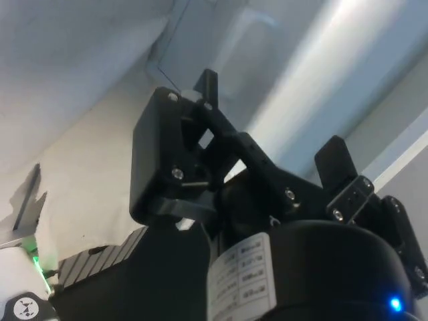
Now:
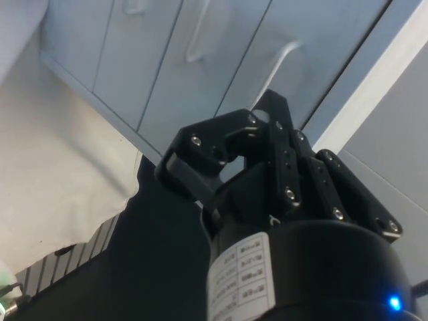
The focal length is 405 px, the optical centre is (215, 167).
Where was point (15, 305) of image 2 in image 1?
[53, 291]
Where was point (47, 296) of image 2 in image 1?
[69, 294]
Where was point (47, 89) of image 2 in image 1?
[140, 94]
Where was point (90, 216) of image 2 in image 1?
[129, 220]
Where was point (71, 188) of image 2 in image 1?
[124, 189]
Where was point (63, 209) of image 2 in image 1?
[111, 208]
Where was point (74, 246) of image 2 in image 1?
[106, 247]
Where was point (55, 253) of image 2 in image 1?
[89, 251]
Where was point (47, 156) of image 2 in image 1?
[119, 154]
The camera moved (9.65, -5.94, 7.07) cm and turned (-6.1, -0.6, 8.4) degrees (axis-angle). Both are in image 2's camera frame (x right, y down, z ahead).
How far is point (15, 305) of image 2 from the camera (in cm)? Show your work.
In image 1: (53, 291)
Lens distortion: small
Without the rotation = (53, 291) rotated by (6.1, 0.6, -8.4) degrees = (79, 266)
Disparity in x = 79 − 15 = 64 px
Pixels from centre = 79 − 215 = -136 px
Depth = (focal length × move right − pixels from centre × move ahead) / disparity = (405 × 9.65 − (-136) × 7.07) / 64 = (3908.25 − (-961.52)) / 64 = 4869.77 / 64 = 76.1 cm
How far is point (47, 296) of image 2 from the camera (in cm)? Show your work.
In image 1: (69, 294)
Lens distortion: small
Without the rotation = (69, 294) rotated by (6.1, 0.6, -8.4) degrees = (94, 267)
Disparity in x = 94 − 47 = 47 px
Pixels from centre = 94 − 215 = -121 px
Depth = (focal length × move right − pixels from centre × move ahead) / disparity = (405 × 9.65 − (-121) × 7.07) / 47 = (3908.25 − (-855.47)) / 47 = 4763.72 / 47 = 101.4 cm
